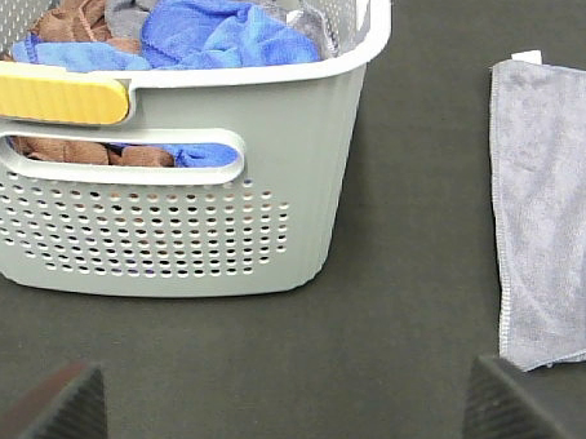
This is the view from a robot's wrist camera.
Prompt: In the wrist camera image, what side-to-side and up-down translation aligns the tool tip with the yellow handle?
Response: 11.6 cm to the left, then 3.6 cm up

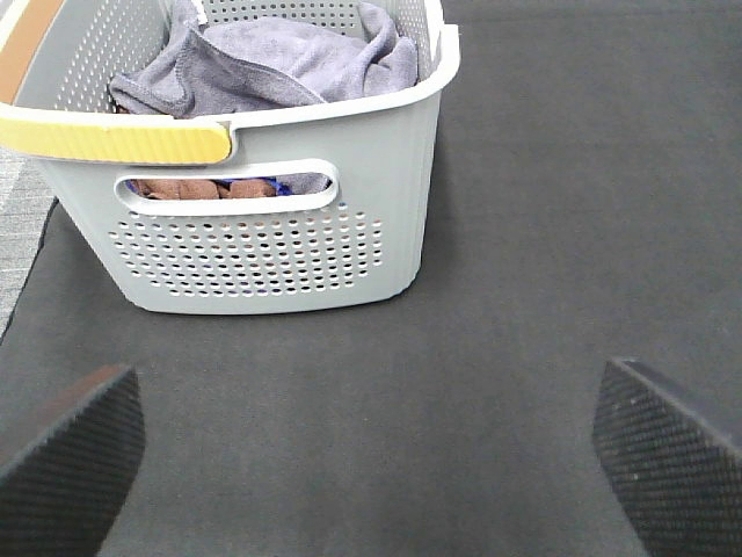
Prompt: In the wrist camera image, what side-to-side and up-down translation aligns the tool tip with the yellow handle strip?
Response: 11.9 cm to the left, then 2.5 cm up

